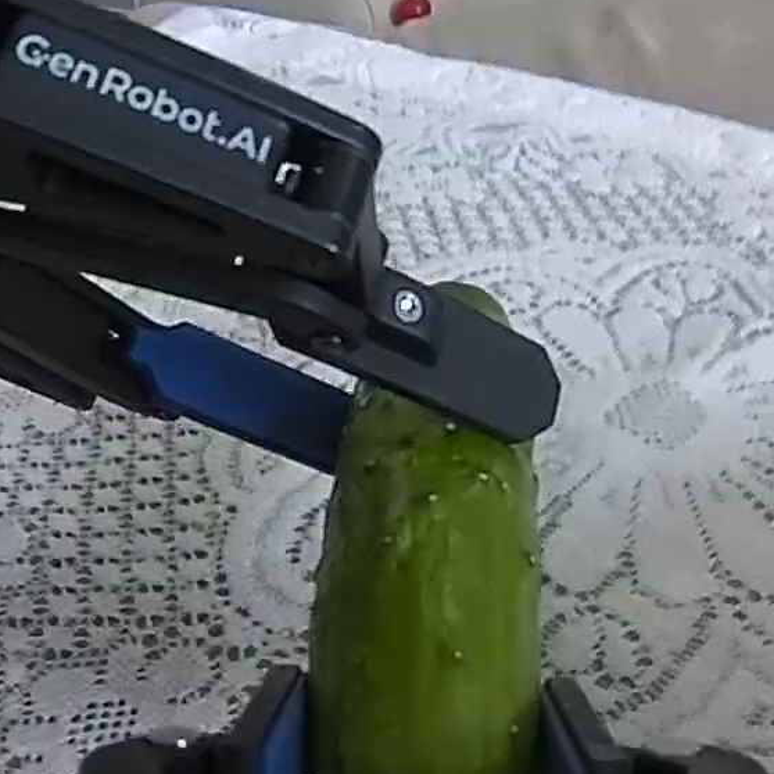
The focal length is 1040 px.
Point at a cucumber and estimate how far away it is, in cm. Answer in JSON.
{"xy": [429, 565], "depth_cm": 13.8}
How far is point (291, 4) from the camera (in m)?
0.838
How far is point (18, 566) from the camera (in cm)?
26.8
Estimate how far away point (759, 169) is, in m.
0.480
